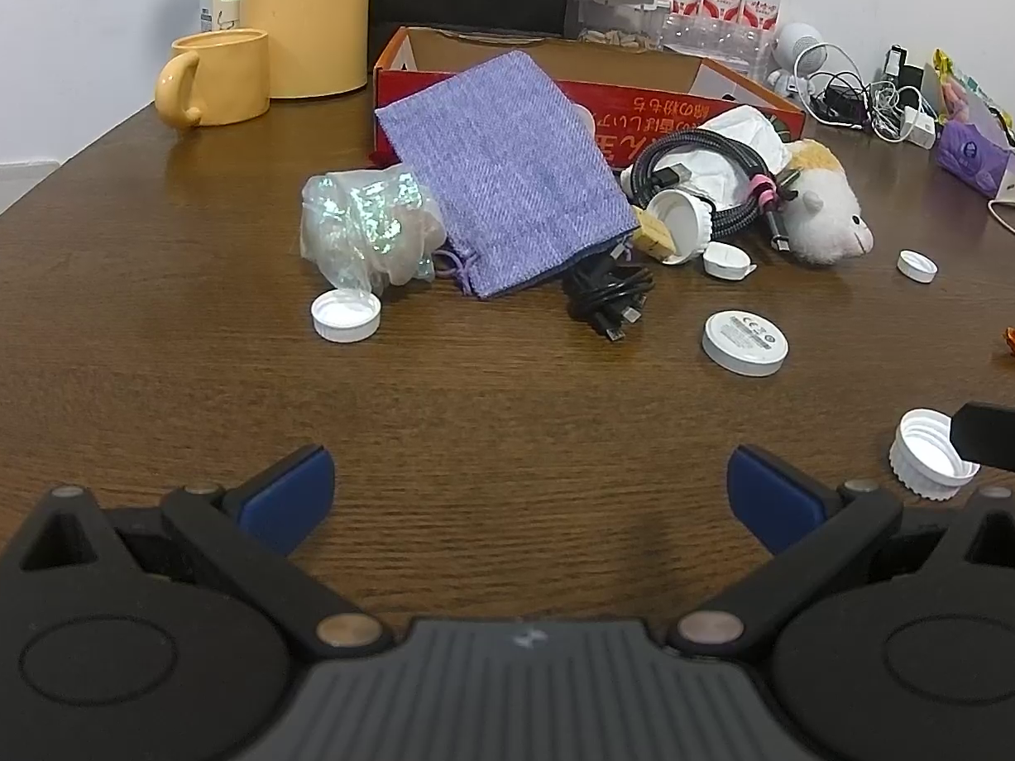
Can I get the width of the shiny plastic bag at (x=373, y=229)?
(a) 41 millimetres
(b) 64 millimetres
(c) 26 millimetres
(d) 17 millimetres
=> (b)
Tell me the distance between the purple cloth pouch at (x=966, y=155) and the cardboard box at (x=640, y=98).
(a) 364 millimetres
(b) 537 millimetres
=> (b)
